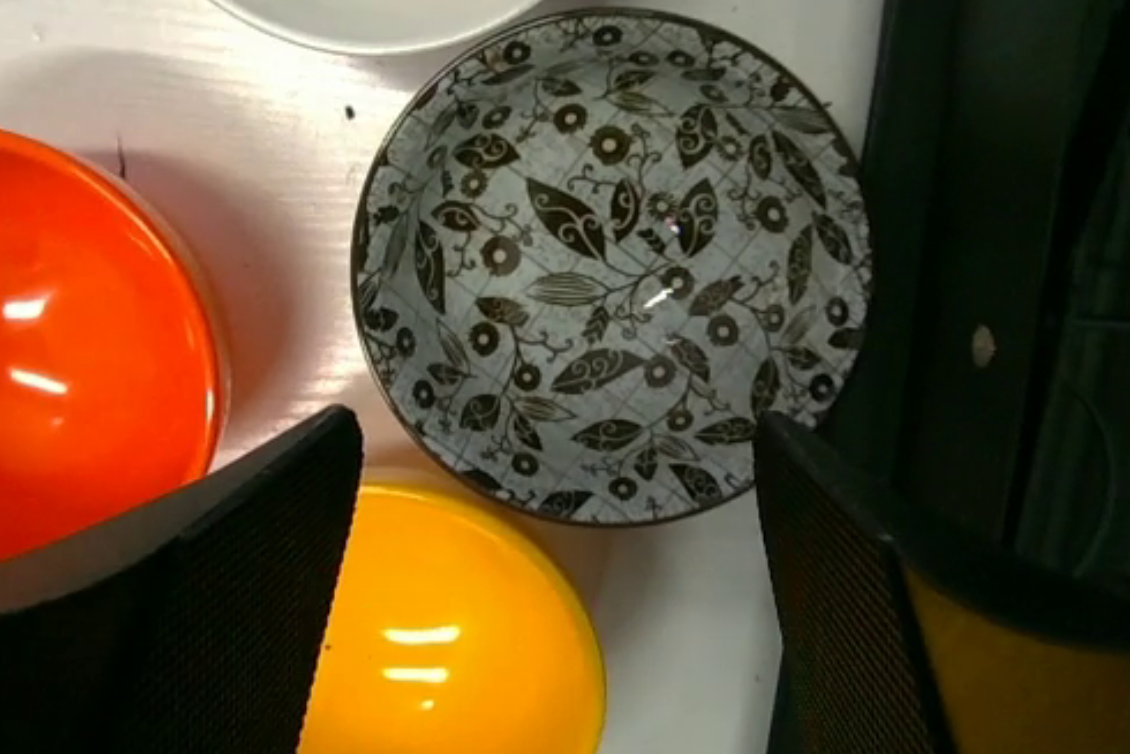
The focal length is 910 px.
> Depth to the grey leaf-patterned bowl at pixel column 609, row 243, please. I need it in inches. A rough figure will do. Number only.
10
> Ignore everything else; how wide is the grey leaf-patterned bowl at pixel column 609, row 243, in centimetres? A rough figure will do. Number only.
12
